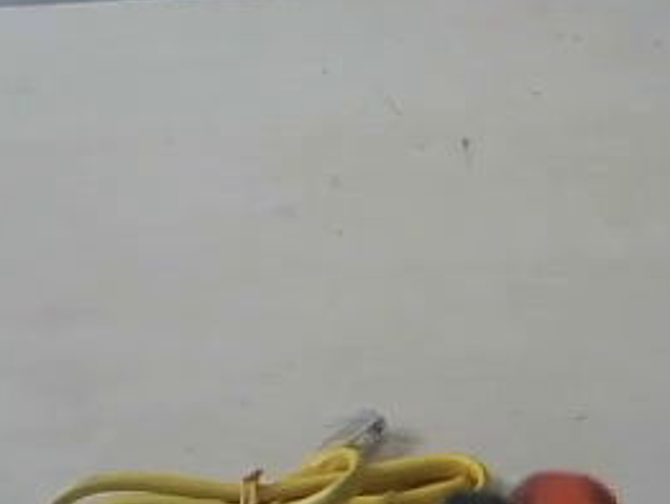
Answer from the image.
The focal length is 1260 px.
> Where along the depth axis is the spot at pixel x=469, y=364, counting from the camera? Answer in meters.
0.410 m
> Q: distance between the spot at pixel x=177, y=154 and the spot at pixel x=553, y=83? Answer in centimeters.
16.8 cm
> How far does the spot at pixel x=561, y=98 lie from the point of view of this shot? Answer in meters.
0.544 m
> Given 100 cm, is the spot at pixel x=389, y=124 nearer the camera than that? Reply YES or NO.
YES
